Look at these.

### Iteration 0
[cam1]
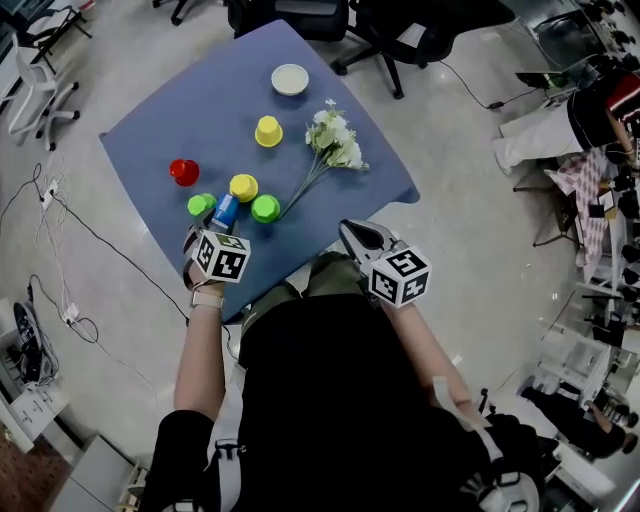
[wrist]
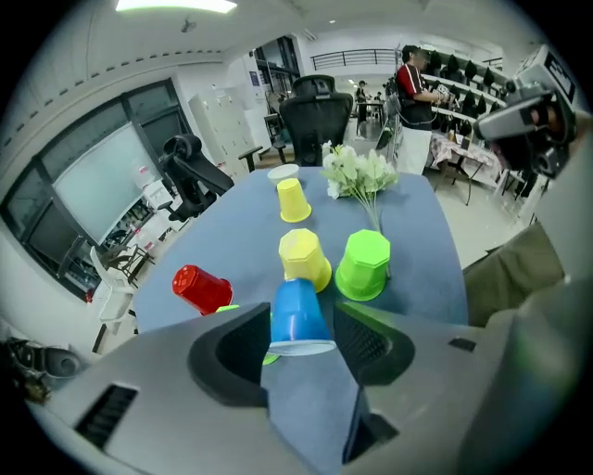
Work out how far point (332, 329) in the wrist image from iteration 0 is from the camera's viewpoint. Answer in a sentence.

It's 16.0 centimetres away.

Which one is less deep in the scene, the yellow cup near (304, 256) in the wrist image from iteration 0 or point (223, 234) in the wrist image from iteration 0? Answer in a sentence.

I'd say the yellow cup near (304, 256) in the wrist image from iteration 0.


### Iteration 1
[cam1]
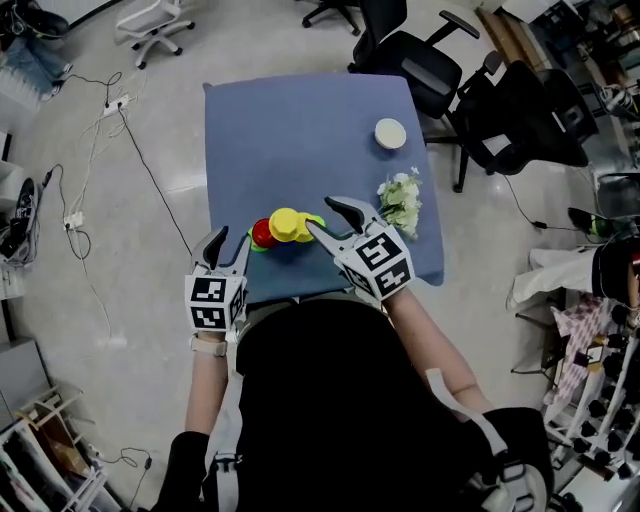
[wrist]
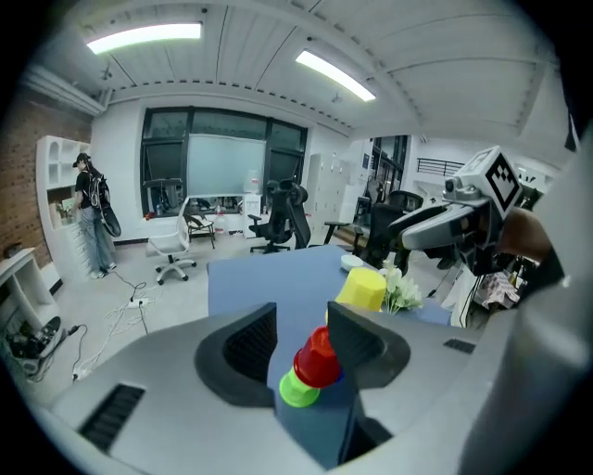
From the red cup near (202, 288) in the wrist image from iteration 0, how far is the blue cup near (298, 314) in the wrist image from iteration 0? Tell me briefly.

Estimated: 14.4 centimetres.

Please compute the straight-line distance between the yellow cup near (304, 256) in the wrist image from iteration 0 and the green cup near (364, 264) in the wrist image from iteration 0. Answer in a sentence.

The distance is about 6.4 centimetres.

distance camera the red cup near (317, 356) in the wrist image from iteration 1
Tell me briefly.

Close to 14.0 centimetres.

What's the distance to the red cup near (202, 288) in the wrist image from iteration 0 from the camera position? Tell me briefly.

16.8 centimetres from the camera.

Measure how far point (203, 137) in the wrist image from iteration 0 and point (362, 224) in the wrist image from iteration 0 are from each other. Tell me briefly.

Approximately 322.9 centimetres.

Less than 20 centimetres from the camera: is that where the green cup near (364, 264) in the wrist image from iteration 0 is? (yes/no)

Yes.

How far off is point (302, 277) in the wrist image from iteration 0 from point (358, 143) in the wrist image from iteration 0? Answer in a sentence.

The distance is about 340.2 centimetres.

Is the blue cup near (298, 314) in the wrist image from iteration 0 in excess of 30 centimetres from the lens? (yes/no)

No.

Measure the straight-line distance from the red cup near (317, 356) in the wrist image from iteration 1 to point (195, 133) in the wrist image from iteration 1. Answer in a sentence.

The distance is about 352.6 centimetres.

